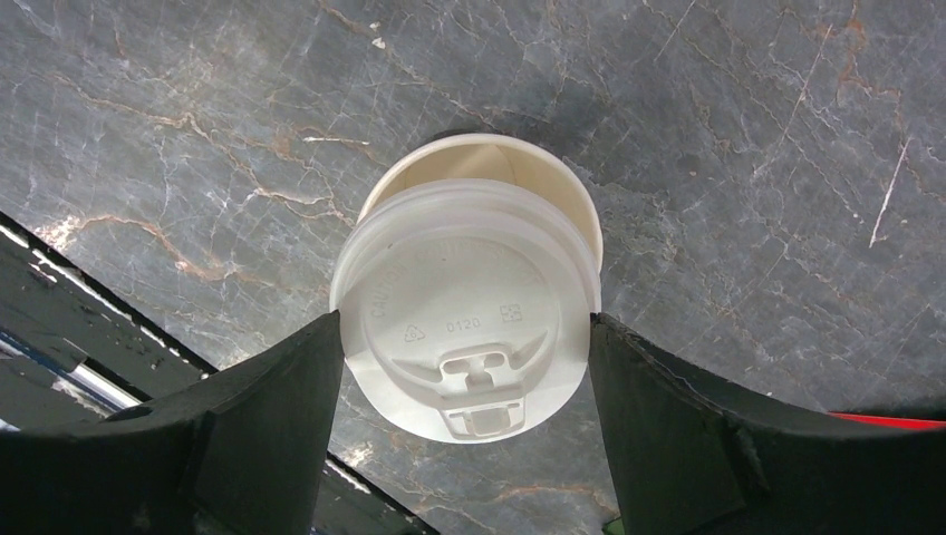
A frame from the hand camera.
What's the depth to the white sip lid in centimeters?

14.9 cm

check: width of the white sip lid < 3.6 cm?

Nope

